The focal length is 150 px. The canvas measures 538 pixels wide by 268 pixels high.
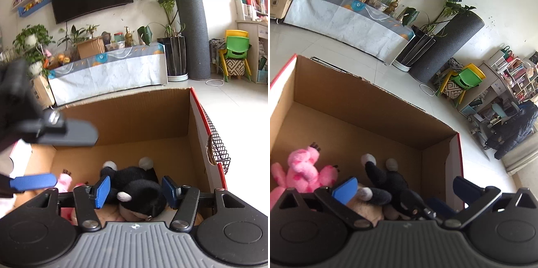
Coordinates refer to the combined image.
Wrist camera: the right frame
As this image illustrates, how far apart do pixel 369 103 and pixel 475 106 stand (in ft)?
6.111

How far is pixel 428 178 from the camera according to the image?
318mm

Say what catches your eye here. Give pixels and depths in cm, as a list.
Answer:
- pink toy (300, 173): 16.2 cm
- box (354, 107): 24.9 cm

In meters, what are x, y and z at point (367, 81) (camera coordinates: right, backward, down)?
(-0.051, -0.200, -0.073)

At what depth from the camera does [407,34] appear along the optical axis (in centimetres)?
113.9

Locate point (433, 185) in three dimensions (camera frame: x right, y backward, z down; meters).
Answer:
(0.061, -0.298, 0.104)

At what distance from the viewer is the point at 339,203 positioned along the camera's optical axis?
72mm

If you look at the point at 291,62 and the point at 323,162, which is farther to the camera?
the point at 323,162

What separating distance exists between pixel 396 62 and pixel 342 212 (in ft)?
4.982

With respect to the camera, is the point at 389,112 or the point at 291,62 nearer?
the point at 291,62

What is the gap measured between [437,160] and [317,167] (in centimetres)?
23.3

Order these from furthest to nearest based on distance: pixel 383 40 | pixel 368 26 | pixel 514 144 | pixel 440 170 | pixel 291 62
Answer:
pixel 514 144
pixel 383 40
pixel 368 26
pixel 440 170
pixel 291 62

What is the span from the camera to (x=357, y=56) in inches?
44.37

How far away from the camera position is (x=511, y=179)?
6.312ft

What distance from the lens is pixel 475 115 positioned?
1913 mm

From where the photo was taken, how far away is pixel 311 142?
0.229 meters

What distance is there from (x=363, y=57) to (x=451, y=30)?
861 mm

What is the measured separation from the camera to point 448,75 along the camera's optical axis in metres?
1.569
